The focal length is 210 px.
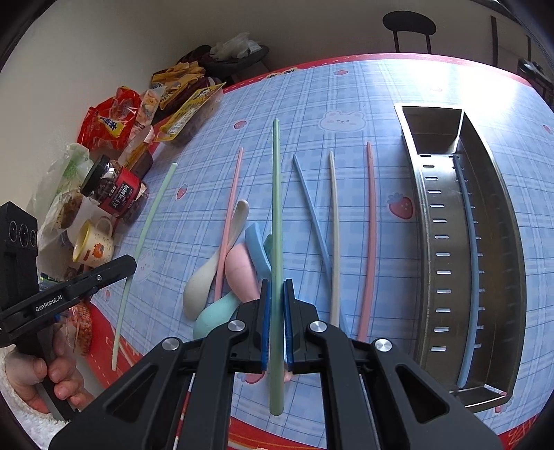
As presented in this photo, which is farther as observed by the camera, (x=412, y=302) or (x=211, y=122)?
(x=211, y=122)

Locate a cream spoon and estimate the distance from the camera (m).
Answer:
(200,290), 0.213 m

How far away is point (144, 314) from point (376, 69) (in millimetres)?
573

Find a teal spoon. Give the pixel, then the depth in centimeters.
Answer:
[217, 311], 19.2 centimeters

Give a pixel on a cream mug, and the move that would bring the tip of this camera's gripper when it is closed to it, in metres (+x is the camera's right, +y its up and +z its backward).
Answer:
(93, 242), offset (-0.371, 0.012, -0.184)

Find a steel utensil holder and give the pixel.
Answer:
[501,242]

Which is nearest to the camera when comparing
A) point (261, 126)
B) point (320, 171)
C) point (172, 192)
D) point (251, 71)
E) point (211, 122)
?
point (320, 171)

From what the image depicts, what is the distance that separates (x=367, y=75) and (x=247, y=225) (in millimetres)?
339

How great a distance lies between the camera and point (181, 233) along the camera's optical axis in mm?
286

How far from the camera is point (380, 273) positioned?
0.160 m

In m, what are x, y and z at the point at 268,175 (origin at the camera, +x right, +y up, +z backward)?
(-0.010, 0.068, -0.262)

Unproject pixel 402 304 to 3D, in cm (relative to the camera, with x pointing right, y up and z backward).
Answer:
(10.1, -5.9, -14.1)

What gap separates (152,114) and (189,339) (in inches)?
33.76

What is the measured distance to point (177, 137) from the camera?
1.278 ft

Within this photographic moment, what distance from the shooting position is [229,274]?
0.200 meters

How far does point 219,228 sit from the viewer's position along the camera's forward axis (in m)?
0.258

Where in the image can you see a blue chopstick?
(474,277)

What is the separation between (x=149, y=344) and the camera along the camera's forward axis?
0.226 m

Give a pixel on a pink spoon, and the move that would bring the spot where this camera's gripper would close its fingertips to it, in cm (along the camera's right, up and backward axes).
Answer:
[242,270], offset (-3.2, -0.1, -6.6)

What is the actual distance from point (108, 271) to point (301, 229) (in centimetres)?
18.5

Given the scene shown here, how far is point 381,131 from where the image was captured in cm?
22.0

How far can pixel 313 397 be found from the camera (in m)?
0.135

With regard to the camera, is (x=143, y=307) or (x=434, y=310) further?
(x=143, y=307)
